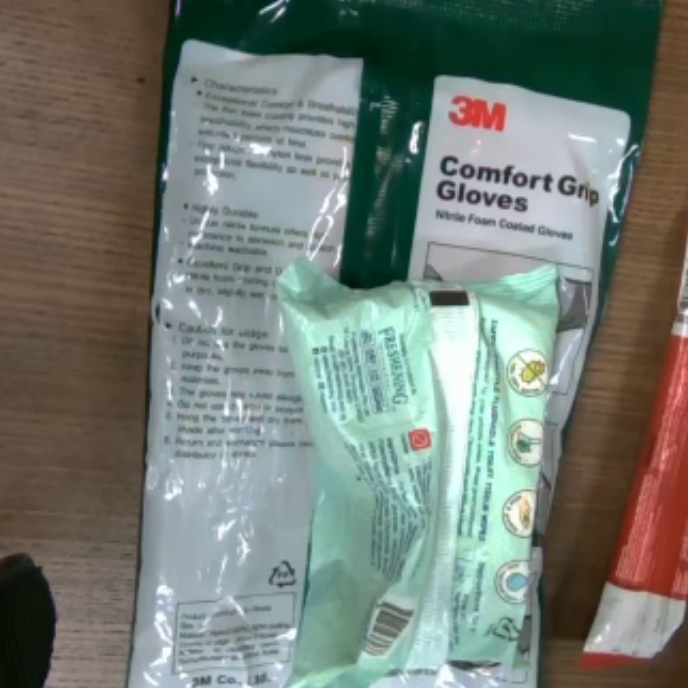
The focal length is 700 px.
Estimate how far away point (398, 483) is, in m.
0.180
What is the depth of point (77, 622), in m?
0.082
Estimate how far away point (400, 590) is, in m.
0.181
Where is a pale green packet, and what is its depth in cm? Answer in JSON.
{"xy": [417, 353], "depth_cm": 18.0}
